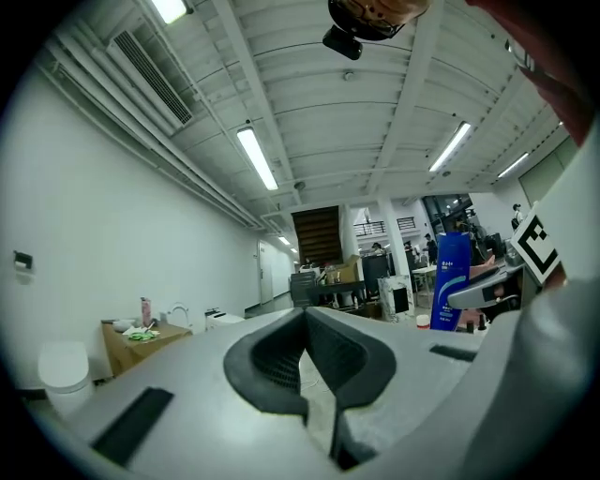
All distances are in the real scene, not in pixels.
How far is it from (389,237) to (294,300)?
2.62 m

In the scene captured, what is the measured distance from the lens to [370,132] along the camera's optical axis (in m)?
1.73

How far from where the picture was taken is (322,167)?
247.7 centimetres

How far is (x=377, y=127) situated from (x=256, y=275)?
444.9cm

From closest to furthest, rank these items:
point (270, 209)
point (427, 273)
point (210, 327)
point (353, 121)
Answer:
point (353, 121) → point (210, 327) → point (427, 273) → point (270, 209)

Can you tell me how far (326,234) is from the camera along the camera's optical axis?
14.600 feet

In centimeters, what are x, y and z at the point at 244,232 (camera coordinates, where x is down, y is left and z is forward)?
(-11.6, 156.9, 372.5)

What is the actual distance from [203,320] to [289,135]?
10.354ft

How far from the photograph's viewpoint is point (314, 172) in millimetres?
2622

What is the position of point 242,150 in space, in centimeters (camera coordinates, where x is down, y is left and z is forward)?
(-129.9, 88.1, 183.1)

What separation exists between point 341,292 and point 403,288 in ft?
3.86

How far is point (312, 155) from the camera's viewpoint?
7.083 ft

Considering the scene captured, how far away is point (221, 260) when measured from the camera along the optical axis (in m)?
2.64

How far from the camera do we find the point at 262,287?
4365 millimetres

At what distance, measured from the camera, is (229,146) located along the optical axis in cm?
172.7

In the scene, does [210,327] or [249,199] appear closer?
[210,327]

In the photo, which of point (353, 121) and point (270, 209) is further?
point (270, 209)
